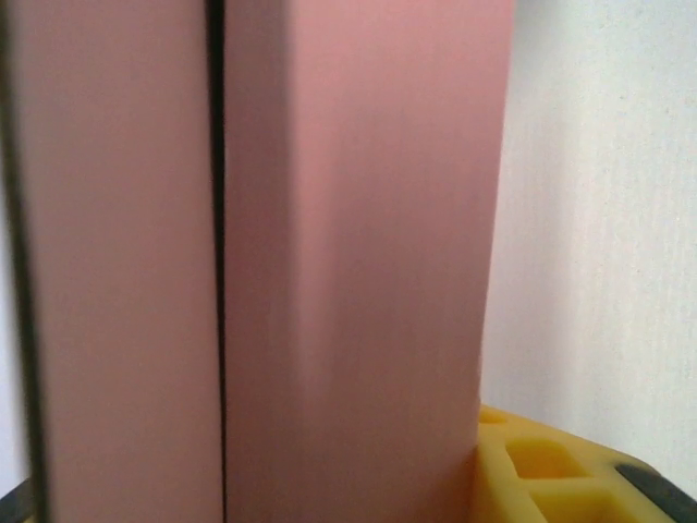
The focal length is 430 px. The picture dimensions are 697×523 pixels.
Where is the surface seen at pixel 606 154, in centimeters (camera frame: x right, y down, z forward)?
(9.0, -3.7, 14.6)

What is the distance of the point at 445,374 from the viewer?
6.0cm

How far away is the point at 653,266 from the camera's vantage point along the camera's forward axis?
134mm

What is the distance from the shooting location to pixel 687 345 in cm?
12.7

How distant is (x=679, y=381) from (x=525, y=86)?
116mm

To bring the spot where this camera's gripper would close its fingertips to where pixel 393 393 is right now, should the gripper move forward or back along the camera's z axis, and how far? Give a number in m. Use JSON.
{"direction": "back", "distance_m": 0.035}

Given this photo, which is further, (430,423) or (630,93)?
(630,93)

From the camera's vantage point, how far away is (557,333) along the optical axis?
15.3 centimetres

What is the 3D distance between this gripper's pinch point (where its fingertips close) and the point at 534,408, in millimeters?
96

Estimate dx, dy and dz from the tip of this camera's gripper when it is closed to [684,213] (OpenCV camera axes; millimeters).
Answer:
(102, -49, 36)

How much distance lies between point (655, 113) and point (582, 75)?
29 millimetres

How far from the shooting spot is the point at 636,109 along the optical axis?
140 millimetres

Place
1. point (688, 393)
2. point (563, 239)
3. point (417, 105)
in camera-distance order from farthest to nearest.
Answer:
point (563, 239)
point (688, 393)
point (417, 105)

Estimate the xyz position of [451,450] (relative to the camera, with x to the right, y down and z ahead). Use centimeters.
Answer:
(1.5, 2.7, 6.2)

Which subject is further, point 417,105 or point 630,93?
point 630,93

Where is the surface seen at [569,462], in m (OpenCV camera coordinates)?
(0.034, 0.030, 0.064)

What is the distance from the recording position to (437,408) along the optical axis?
2.37 inches

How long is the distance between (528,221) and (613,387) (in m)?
0.064

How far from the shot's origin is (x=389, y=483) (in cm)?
6.0

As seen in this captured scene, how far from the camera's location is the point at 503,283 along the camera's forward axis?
0.169 m

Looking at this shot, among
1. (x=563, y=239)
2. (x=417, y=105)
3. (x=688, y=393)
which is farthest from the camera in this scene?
(x=563, y=239)

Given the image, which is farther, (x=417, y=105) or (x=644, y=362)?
(x=644, y=362)

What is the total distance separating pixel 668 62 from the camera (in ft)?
0.441

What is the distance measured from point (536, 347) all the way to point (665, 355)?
39 millimetres

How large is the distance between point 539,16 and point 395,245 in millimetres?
160
